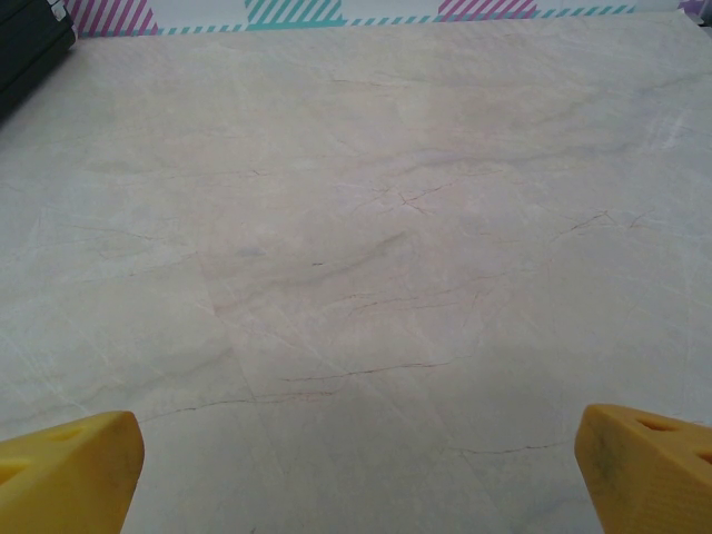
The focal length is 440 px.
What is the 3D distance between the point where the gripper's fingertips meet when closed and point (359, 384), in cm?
7.4

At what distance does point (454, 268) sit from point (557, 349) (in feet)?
0.18

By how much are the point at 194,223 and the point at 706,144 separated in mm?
287

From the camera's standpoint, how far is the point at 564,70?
30.4 centimetres

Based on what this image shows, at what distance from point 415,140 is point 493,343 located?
138 mm

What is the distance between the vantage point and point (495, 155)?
0.815 feet

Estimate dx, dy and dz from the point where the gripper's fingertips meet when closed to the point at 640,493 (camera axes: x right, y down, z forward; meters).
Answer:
(0.048, 0.003, -0.019)

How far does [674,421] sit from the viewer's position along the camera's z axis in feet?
0.26

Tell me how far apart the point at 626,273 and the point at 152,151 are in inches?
10.46

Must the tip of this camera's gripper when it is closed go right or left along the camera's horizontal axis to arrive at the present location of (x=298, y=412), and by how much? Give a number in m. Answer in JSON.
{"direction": "left", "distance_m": 0.021}

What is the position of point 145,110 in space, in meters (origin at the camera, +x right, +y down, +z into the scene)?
(-0.141, -0.109, 0.298)

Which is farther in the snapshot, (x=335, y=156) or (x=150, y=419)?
(x=335, y=156)

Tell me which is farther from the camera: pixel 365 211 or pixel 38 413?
pixel 365 211

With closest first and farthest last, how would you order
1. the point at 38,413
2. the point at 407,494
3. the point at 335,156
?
the point at 407,494
the point at 38,413
the point at 335,156

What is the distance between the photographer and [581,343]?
0.17 m

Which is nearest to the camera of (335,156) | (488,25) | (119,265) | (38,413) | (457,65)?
(38,413)

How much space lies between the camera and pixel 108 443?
84mm

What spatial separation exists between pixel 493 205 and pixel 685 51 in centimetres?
22.7

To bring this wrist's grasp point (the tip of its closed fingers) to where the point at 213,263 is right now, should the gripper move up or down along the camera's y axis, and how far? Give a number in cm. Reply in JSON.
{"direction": "up", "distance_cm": 3.8}

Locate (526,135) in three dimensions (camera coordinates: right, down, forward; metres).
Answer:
(0.105, -0.080, 0.259)

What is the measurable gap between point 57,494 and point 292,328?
0.379ft

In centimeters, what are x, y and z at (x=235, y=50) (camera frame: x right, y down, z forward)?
(-9.3, -17.5, 34.9)

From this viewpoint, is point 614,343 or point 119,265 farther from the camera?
point 119,265

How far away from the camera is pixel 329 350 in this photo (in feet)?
0.57

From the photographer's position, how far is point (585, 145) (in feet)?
0.82

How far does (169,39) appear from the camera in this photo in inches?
14.53

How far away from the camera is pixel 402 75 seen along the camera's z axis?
0.31 m
